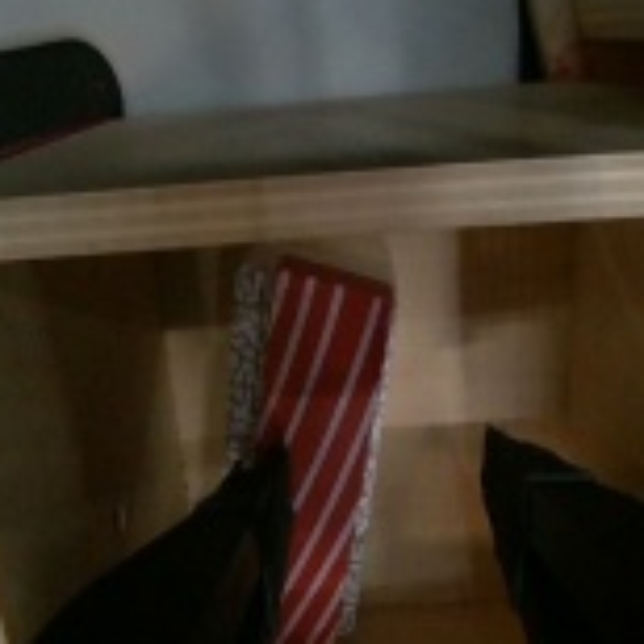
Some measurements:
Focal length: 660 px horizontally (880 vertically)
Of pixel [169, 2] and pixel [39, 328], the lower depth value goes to pixel [39, 328].
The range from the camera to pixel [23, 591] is 11 centimetres.
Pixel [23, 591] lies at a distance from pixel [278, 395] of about 6 centimetres.
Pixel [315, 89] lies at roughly 17 centimetres from the camera.
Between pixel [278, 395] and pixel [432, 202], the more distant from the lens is pixel [278, 395].
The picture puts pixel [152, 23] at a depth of 17 centimetres.
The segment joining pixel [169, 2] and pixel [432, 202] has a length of 11 centimetres.
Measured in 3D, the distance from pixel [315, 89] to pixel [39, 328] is 9 centimetres.
